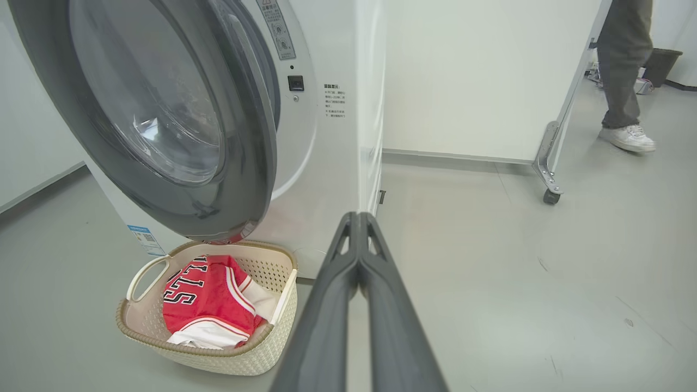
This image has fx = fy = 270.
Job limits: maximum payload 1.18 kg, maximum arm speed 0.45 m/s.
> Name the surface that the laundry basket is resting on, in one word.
Floor
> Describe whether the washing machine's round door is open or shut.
It is open
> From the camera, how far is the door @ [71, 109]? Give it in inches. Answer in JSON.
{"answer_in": 16.6}
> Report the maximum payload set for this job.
The maximum payload is 1.18 kg.
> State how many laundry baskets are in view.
One basket
